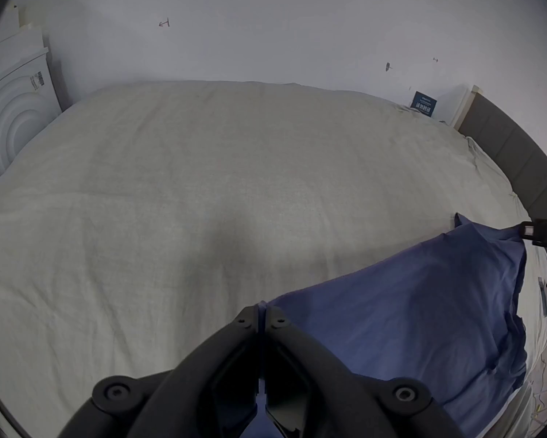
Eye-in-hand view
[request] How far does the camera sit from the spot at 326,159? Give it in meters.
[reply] 0.386 meters.
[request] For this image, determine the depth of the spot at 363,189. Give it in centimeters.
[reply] 34.7 centimeters.
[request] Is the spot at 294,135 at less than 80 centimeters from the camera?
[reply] Yes.
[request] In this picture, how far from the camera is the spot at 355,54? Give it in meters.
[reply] 0.672 meters.
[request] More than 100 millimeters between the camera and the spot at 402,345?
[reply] Yes.
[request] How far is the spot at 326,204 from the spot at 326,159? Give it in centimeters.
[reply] 12.4 centimeters.
